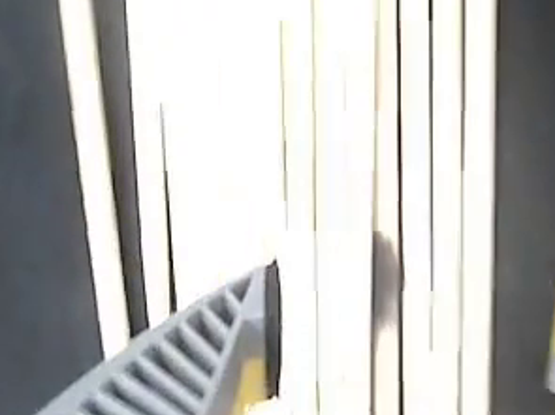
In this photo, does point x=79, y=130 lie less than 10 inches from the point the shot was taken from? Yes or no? yes
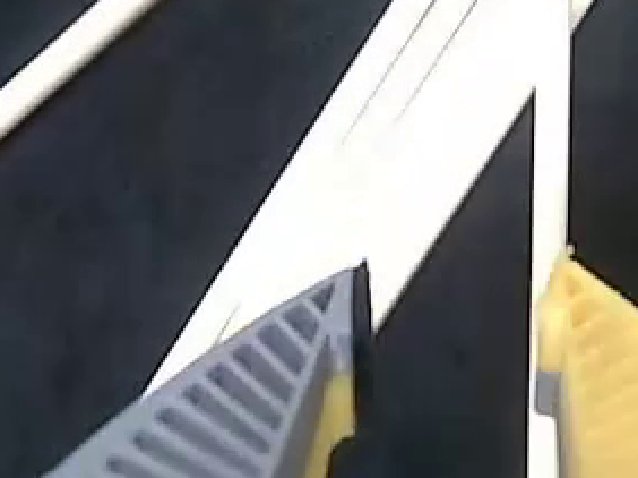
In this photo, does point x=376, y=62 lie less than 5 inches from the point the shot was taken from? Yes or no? no
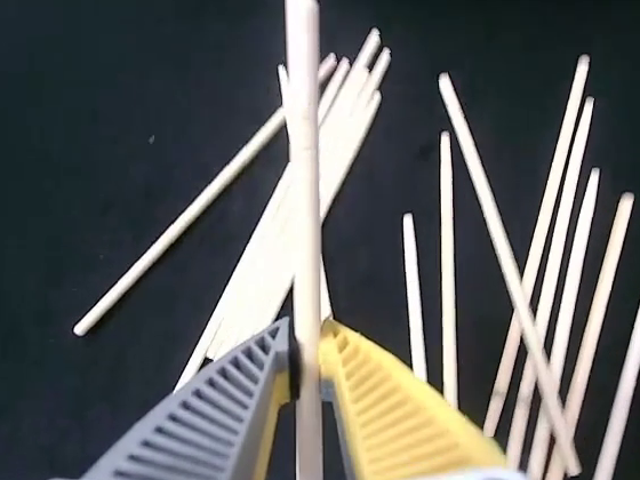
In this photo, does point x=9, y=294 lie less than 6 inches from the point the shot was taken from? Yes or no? no
